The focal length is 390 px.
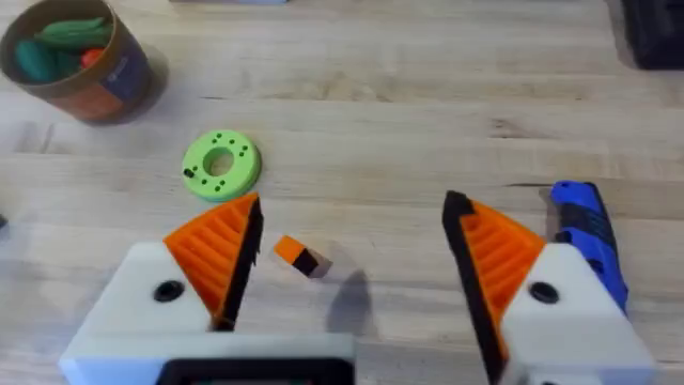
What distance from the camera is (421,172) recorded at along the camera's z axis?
1.478 feet

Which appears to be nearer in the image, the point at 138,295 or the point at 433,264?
the point at 138,295

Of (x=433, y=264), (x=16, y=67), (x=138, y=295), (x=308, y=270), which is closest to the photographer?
(x=138, y=295)

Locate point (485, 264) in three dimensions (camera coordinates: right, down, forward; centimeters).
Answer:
(5.4, 3.0, 15.3)

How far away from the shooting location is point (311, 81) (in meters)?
0.509

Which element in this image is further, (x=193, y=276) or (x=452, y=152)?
(x=452, y=152)

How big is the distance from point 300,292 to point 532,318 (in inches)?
12.52

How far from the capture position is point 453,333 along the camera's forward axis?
0.386 metres

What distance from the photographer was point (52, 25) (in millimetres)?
472

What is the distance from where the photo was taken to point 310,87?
50.6 cm

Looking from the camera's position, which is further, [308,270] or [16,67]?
[16,67]

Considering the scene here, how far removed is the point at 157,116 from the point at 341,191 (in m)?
0.267

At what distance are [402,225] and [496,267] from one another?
280 mm

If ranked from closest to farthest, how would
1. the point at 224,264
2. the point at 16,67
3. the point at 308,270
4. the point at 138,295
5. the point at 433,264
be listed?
the point at 138,295 < the point at 224,264 < the point at 308,270 < the point at 433,264 < the point at 16,67

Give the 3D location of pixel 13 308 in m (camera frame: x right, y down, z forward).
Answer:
(-0.369, 0.135, 0.433)

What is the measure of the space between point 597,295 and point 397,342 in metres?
0.286

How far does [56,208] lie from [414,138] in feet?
1.447

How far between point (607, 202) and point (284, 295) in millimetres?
360

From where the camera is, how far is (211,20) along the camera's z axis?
0.563 meters

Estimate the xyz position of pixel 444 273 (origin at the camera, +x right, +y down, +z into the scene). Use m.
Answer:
(0.101, 0.090, 0.408)

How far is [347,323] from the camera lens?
39.8 centimetres

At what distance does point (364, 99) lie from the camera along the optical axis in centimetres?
49.3

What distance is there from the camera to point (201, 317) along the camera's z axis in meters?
0.131
